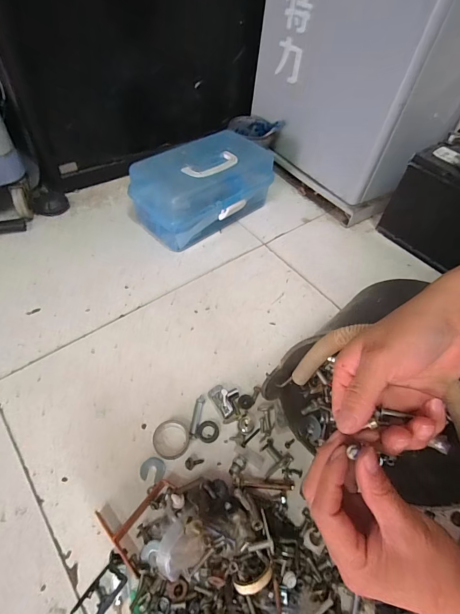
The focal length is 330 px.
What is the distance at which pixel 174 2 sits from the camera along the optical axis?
2.573ft

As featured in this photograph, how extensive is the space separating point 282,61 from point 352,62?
0.171 metres

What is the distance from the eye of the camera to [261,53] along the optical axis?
2.792ft

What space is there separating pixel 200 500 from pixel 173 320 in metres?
0.318

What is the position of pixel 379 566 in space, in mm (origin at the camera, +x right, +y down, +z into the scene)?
(99, 172, 221)

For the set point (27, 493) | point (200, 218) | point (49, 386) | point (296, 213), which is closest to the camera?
point (27, 493)

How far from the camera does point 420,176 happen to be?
75.1 centimetres

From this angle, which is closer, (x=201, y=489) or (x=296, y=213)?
(x=201, y=489)

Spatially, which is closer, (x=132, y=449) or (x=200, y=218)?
(x=132, y=449)

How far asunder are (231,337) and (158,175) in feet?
1.288

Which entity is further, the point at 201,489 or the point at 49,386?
the point at 49,386

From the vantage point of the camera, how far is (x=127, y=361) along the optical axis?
1.917 feet

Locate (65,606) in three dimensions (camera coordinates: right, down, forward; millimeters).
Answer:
(-193, 350, 391)

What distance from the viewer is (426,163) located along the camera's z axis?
720mm

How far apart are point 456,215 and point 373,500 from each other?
77.0 centimetres

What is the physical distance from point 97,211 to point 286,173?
547 mm

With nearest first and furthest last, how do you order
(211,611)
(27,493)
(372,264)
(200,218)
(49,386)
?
(211,611)
(27,493)
(49,386)
(200,218)
(372,264)

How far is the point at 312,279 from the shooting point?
0.750 m

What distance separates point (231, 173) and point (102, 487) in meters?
0.655

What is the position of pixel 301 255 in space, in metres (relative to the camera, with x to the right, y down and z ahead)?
(0.171, -0.124, 0.800)

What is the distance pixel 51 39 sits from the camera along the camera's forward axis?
70.9cm

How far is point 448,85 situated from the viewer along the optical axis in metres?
0.812

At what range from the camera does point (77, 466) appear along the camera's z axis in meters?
0.483
